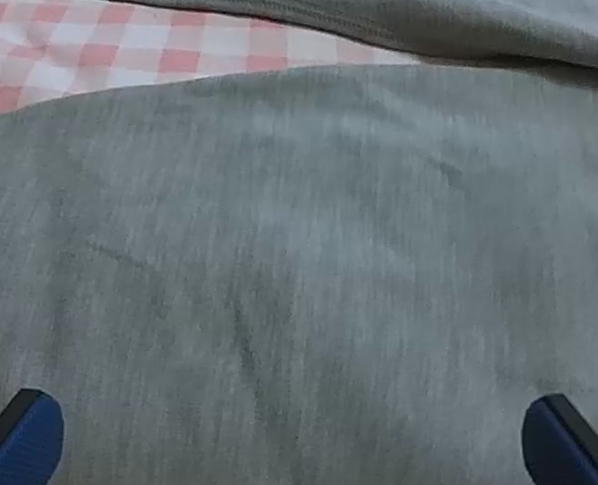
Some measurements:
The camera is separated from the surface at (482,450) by 5.9 inches.
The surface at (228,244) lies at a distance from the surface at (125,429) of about 2.6 inches.
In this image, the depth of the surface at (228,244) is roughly 6.9 inches.
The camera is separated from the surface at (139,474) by 5.8 inches.
